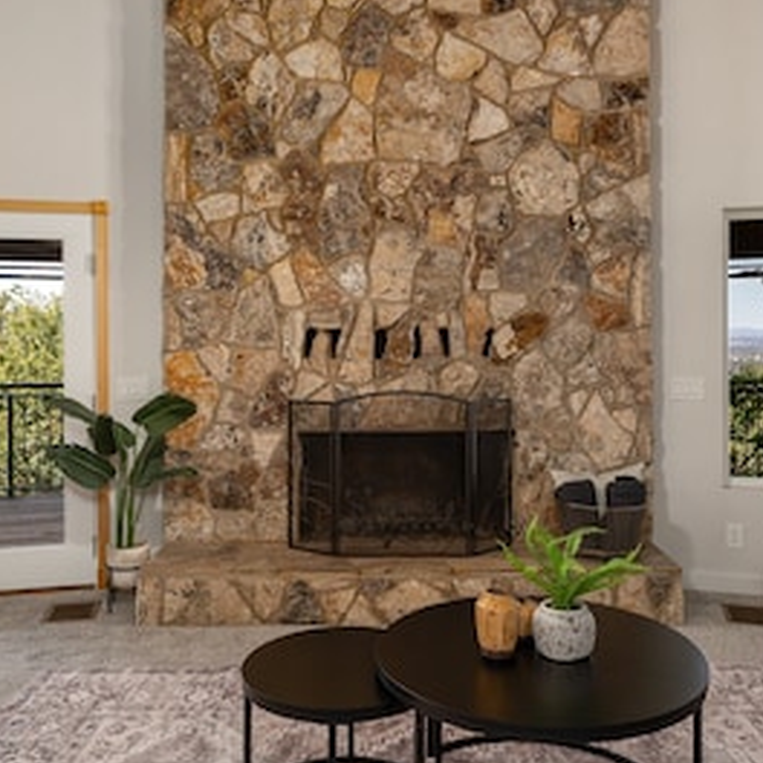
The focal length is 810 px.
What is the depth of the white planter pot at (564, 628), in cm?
226.0
